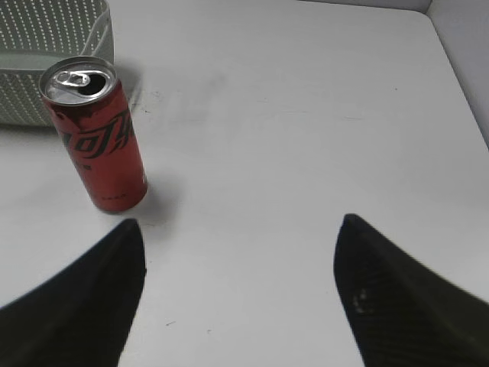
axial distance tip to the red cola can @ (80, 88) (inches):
6.6
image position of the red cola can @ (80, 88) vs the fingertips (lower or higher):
higher
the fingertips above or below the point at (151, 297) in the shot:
above
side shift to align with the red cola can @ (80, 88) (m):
0.110 left
